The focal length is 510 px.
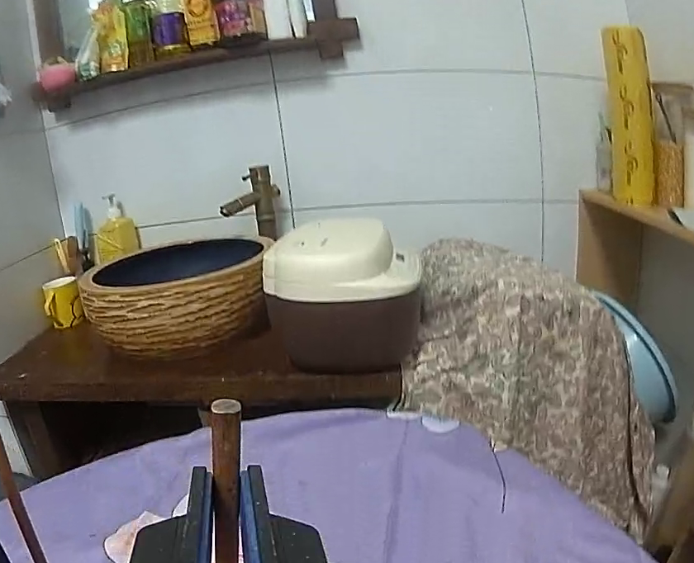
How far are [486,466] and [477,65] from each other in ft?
2.91

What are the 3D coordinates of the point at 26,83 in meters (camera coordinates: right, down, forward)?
(-0.741, -0.521, 0.999)

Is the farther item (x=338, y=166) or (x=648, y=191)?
(x=338, y=166)

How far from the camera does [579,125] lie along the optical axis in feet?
3.56

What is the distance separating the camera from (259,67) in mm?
1058

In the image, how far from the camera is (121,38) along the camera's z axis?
0.94 meters

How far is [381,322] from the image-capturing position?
0.71 m

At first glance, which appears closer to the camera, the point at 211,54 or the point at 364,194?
the point at 211,54

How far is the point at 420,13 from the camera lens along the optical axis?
1.02 metres

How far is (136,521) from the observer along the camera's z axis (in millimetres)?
429

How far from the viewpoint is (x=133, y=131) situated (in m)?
1.09

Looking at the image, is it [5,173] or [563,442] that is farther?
[5,173]

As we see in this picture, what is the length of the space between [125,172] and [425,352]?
81.6 cm

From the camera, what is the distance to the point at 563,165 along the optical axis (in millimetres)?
1113

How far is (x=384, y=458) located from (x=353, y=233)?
1.257 feet

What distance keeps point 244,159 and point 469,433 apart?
812 mm

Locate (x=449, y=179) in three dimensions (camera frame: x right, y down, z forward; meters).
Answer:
(0.237, -0.232, 1.130)
